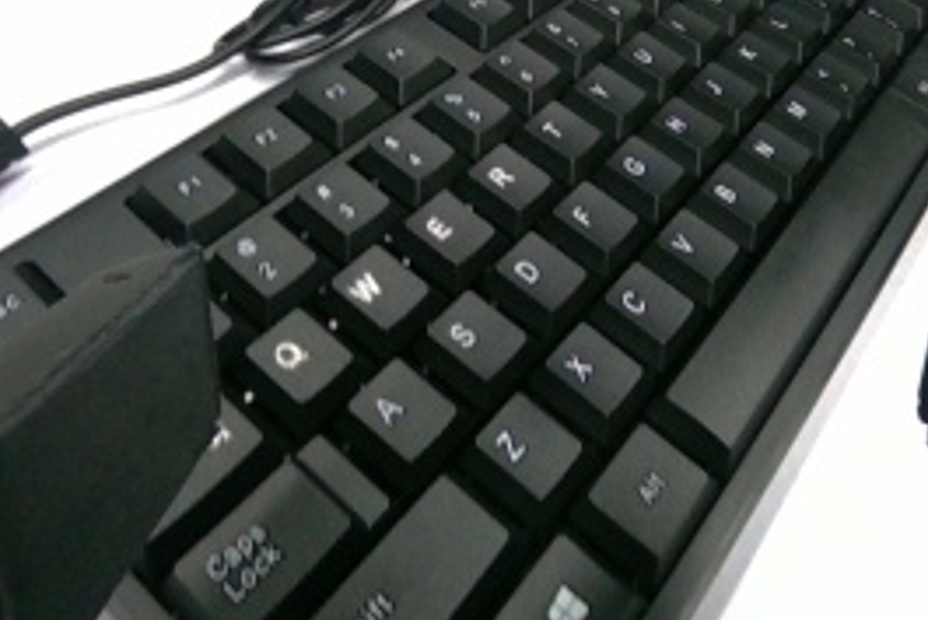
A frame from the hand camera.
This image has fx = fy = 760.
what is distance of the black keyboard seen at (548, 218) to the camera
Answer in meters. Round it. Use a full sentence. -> From the lens, the black keyboard seen at (548, 218) is about 0.16 meters away.
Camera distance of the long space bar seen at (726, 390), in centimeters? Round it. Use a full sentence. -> The z-distance from the camera to the long space bar seen at (726, 390) is 14 centimeters.
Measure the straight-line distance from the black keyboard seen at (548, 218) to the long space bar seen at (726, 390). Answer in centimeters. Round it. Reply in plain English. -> Straight-line distance, the black keyboard seen at (548, 218) to the long space bar seen at (726, 390): 5 centimeters.
